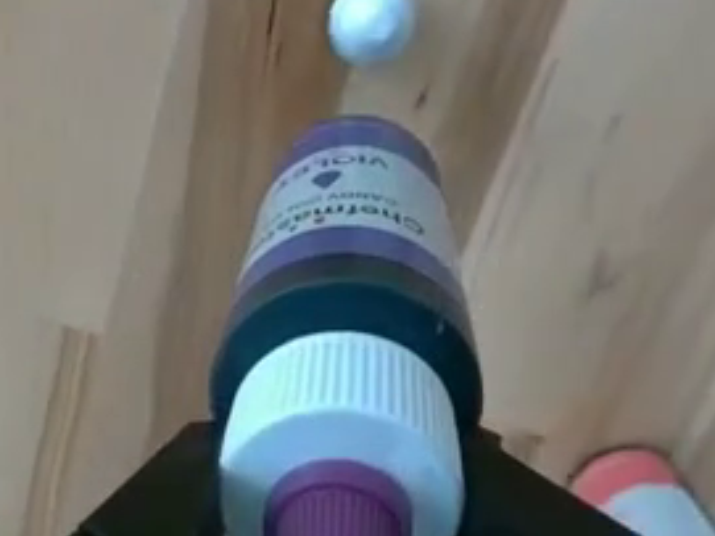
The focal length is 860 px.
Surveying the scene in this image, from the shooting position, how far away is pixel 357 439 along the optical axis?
89 millimetres

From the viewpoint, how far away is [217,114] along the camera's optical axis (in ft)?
0.714

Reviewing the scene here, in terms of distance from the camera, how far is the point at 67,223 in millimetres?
225

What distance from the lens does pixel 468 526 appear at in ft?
0.295

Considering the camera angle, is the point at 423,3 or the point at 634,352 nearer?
the point at 423,3

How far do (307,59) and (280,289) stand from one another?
0.398 ft

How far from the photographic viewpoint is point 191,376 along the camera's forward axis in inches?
9.54

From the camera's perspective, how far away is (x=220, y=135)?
8.65 inches

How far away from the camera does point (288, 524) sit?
0.085 metres

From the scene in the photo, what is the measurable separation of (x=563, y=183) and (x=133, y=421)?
0.452 feet

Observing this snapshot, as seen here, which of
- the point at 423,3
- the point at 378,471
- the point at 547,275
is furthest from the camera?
the point at 547,275

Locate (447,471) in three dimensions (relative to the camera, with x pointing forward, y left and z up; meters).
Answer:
(0.090, -0.009, -0.021)

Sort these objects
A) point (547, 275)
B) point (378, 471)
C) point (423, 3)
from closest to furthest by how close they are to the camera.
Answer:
1. point (378, 471)
2. point (423, 3)
3. point (547, 275)

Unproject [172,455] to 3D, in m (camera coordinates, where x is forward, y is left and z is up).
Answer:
(0.093, 0.021, -0.021)

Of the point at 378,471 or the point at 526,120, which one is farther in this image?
the point at 526,120

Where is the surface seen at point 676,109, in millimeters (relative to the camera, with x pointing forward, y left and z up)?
(223, -79, 39)

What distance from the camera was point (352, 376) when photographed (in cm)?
9.3

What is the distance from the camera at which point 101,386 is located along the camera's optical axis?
242 millimetres

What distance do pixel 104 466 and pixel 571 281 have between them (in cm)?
14.7

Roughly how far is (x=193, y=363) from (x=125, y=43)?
89 millimetres

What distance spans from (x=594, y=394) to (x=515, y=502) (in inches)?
6.87

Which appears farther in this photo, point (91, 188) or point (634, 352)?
point (634, 352)
